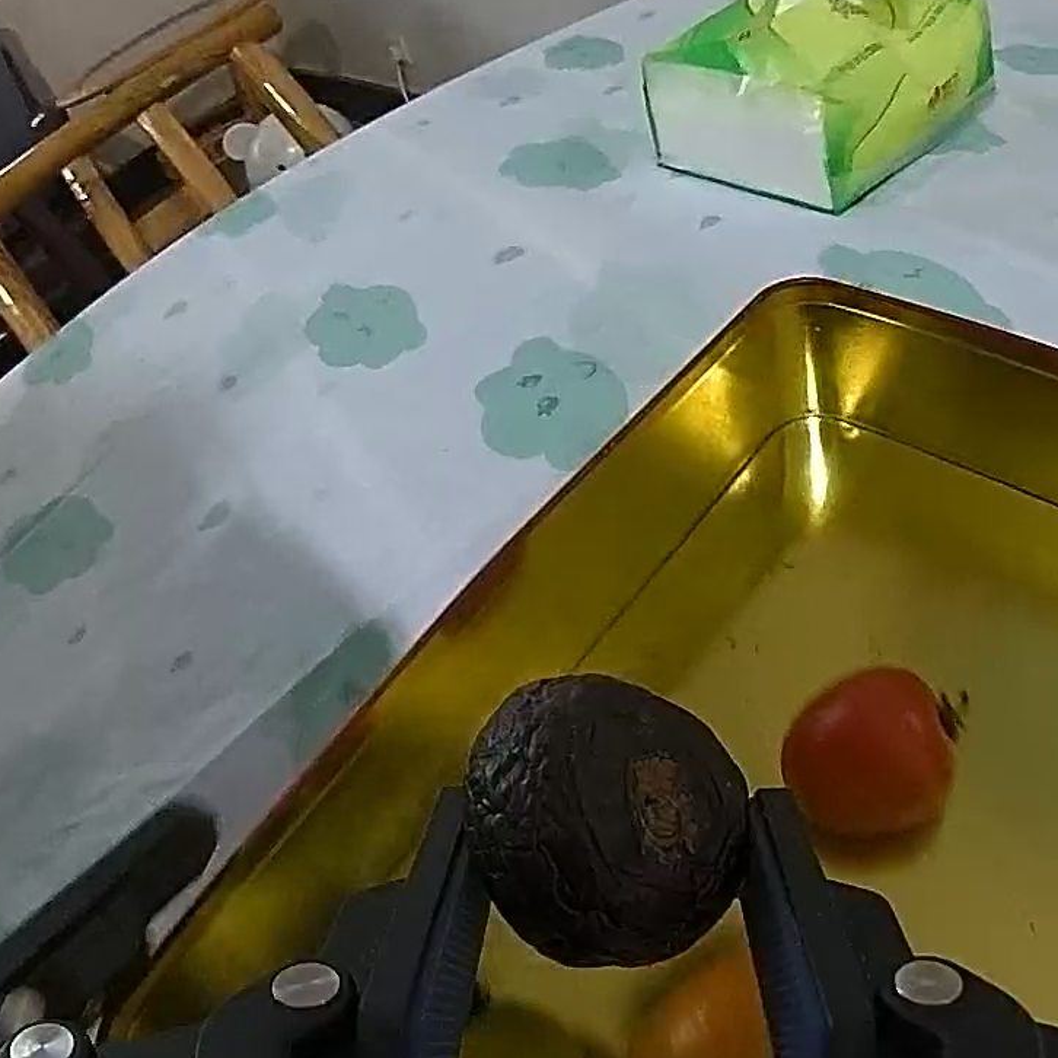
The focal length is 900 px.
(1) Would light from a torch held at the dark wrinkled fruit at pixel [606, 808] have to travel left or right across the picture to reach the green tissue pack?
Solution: right
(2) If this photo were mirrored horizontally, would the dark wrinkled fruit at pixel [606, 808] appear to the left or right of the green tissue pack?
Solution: right
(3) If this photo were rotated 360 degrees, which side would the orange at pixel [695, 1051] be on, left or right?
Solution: right
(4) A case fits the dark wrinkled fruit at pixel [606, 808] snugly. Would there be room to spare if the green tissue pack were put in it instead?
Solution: no
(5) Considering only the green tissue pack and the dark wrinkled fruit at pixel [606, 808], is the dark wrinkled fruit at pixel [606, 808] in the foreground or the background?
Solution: the foreground
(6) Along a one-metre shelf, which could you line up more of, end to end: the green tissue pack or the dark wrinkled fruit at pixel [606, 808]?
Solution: the dark wrinkled fruit
